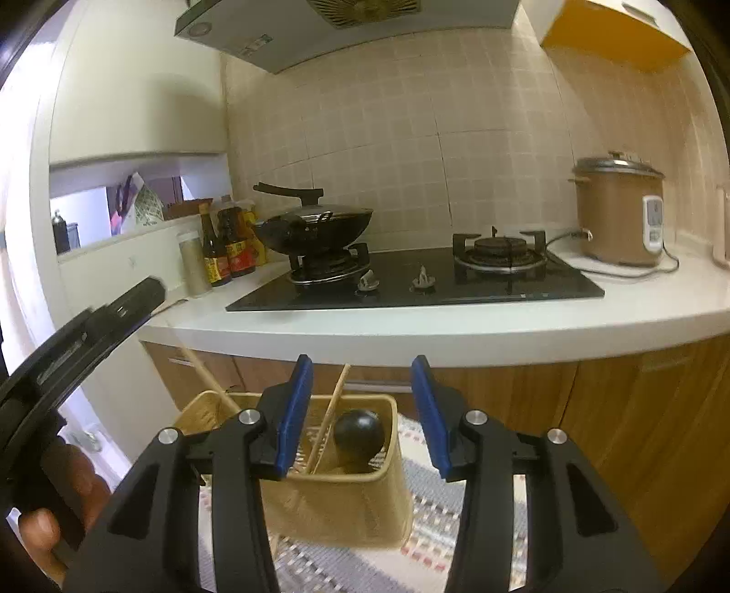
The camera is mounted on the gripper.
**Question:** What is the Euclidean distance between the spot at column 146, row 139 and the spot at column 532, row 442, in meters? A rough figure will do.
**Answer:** Measured in 3D, the distance from the spot at column 146, row 139 to the spot at column 532, row 442 is 1.06 m.

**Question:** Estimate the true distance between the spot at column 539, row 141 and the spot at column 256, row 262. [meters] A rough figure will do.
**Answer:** A straight line from the spot at column 539, row 141 to the spot at column 256, row 262 would be 1.08 m long.

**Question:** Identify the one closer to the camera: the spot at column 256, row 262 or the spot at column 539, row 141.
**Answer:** The spot at column 256, row 262 and the spot at column 539, row 141 differ in depth, and the closer of them is the spot at column 539, row 141.

